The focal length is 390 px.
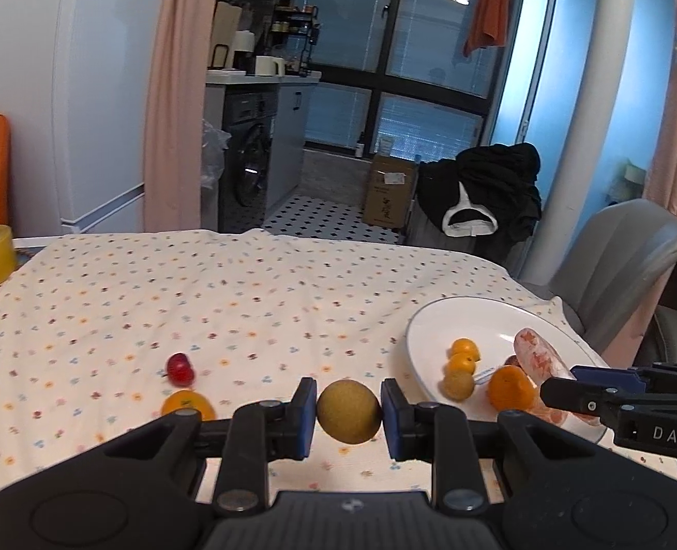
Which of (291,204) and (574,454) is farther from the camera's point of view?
(291,204)

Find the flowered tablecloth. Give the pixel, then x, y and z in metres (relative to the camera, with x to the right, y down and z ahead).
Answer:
[200,292], at (-0.144, 0.017, 0.386)

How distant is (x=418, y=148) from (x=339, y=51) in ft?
3.065

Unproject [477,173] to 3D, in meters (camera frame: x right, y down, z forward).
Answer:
(0.444, -0.330, 1.156)

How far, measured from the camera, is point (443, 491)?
6.0 centimetres

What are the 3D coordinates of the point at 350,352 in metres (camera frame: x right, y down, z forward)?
(0.010, 0.069, 0.339)

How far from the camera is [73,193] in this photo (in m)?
0.773

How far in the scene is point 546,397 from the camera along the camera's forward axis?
19.4 cm

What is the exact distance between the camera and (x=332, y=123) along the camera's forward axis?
2719 mm

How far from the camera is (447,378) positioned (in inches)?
11.88

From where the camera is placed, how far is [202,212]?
150.1 centimetres

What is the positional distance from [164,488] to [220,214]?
1.702 m

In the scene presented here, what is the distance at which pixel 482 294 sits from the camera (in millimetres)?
481

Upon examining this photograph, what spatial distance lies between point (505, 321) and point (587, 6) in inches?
61.54

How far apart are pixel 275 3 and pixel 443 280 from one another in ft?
8.793

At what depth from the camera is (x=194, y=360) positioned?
0.988 ft

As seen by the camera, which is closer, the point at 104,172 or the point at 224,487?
the point at 224,487

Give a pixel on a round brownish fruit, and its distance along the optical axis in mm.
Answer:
(348, 410), 131 mm

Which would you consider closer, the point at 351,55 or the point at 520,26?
the point at 520,26
